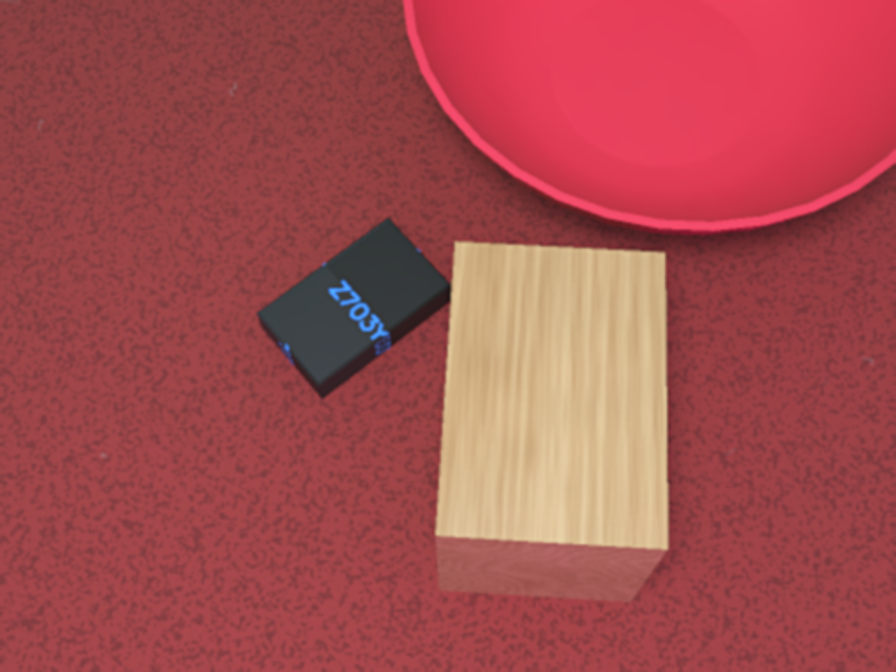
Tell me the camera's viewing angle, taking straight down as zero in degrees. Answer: about 23°
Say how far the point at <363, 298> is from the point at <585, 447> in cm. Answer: about 11.5 cm
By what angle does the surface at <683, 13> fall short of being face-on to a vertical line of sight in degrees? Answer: about 0°
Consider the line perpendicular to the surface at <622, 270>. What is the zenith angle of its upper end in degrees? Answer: about 0°
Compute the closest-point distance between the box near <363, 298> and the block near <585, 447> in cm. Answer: about 1.2 cm
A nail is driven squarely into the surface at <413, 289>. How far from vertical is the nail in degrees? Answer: about 0°
